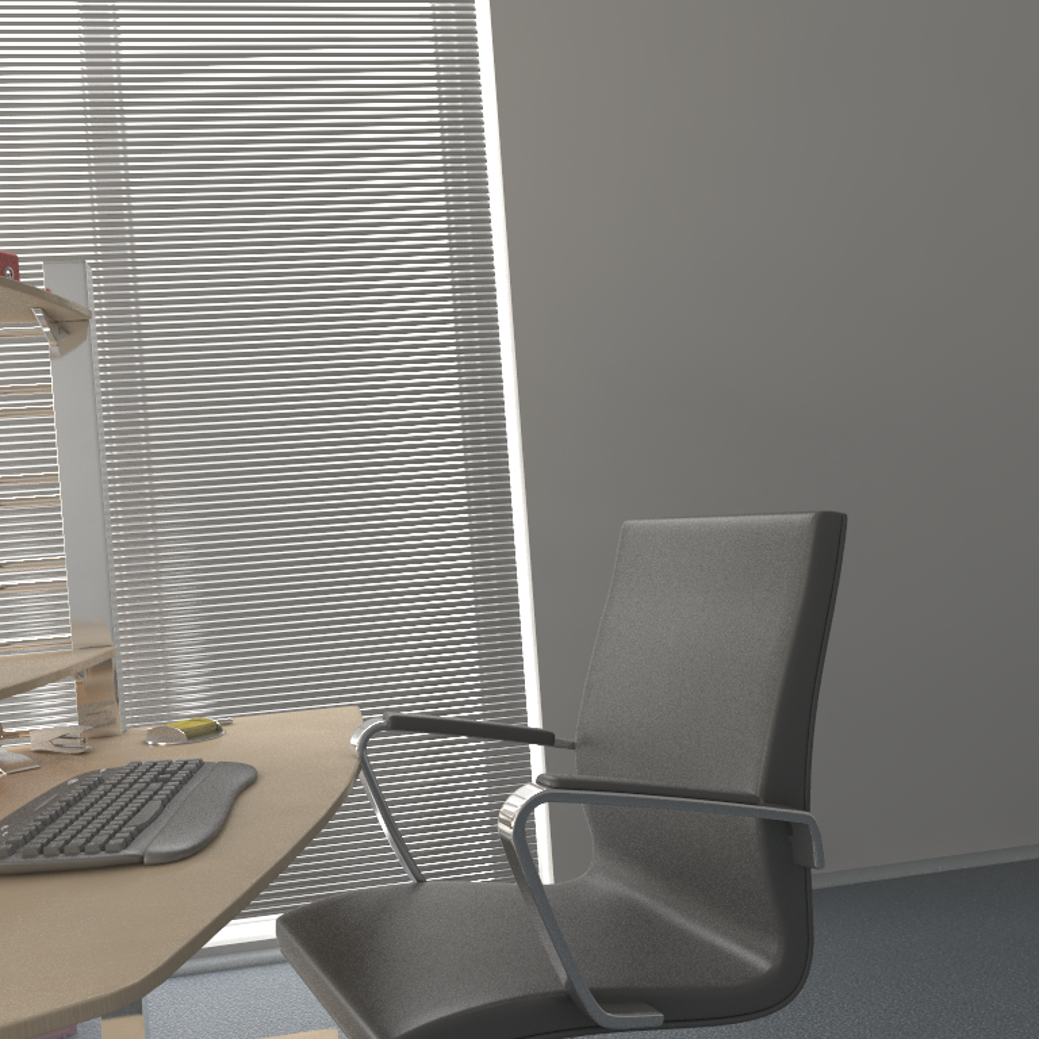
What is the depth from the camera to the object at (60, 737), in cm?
197.6
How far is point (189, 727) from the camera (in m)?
2.104
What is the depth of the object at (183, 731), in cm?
202.8
